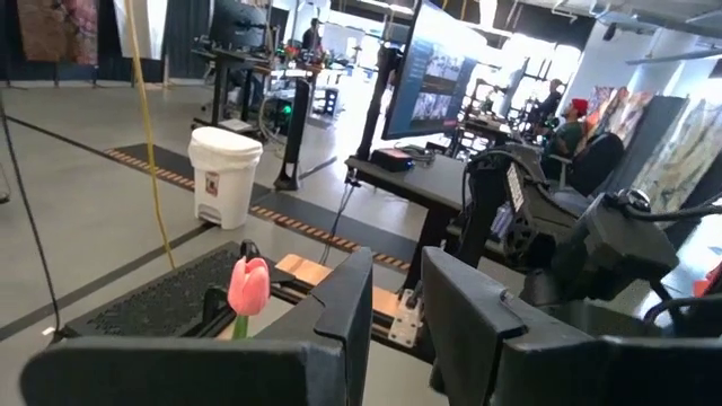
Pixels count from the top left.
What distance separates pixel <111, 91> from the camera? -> 4.9 meters.
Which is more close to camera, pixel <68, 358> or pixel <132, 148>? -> Pixel <68, 358>.
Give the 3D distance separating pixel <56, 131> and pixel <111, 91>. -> 1.8 meters.
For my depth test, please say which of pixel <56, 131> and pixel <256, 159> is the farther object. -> Pixel <56, 131>.
